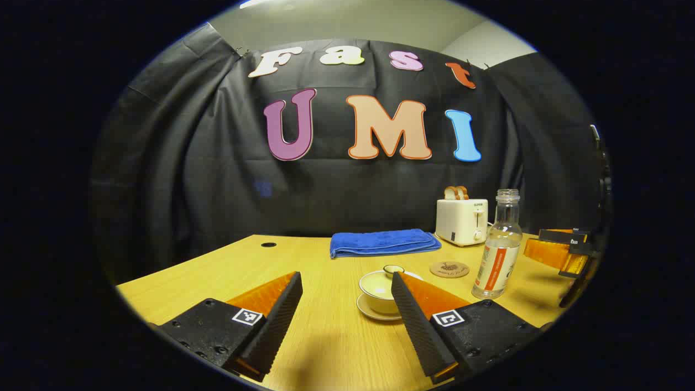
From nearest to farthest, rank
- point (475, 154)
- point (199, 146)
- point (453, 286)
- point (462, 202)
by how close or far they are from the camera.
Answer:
point (453, 286), point (462, 202), point (199, 146), point (475, 154)

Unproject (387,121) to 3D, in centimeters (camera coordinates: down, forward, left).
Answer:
(-32.6, 62.4, -15.7)

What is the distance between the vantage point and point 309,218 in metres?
0.665

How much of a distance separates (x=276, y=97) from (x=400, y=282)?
33.32 inches

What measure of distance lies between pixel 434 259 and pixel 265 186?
64.6 centimetres

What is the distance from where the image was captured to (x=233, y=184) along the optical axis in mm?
620

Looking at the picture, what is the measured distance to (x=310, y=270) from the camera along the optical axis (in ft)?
1.171

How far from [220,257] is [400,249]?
0.492 m

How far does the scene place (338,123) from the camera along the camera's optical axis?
633 mm

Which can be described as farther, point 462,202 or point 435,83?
point 435,83

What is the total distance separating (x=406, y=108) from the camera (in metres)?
0.628

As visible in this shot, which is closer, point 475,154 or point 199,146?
point 199,146

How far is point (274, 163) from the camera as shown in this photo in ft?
2.125

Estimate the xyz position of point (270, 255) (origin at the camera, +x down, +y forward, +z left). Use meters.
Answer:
(0.188, 0.431, 0.215)

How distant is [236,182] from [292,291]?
67.6cm

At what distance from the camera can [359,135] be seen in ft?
2.045

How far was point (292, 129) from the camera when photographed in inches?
24.41
